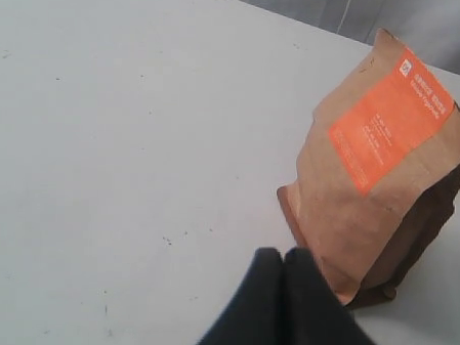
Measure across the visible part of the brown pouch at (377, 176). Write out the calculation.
Real size ~ 12.2 cm
Edges: (310, 130), (443, 222)
Size in the image = sqrt((443 - 310)**2 + (222 - 130)**2) = 162 px
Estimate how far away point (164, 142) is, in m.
0.460
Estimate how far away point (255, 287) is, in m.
0.095
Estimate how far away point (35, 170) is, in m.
0.390
